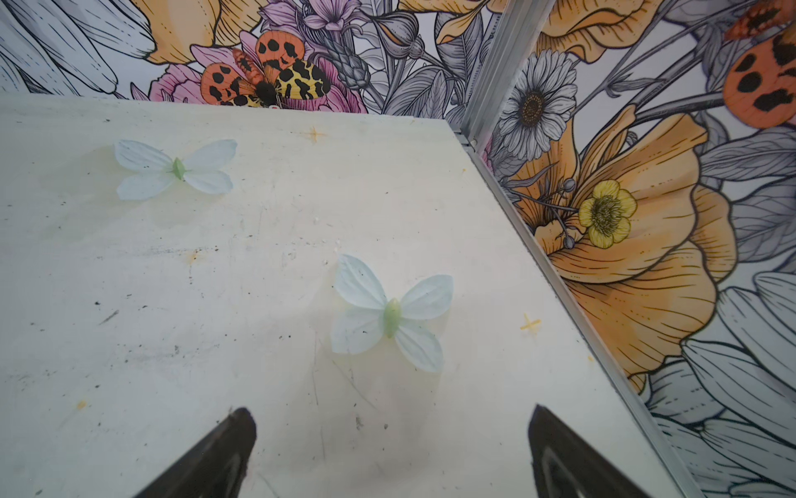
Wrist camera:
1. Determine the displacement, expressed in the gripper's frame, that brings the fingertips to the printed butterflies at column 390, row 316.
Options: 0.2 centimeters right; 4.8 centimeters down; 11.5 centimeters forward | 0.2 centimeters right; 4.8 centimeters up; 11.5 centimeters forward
0.2 centimeters right; 4.8 centimeters down; 11.5 centimeters forward
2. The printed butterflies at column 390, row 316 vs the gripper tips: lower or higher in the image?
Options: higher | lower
higher
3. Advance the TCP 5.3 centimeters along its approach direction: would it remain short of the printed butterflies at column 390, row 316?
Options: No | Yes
Yes
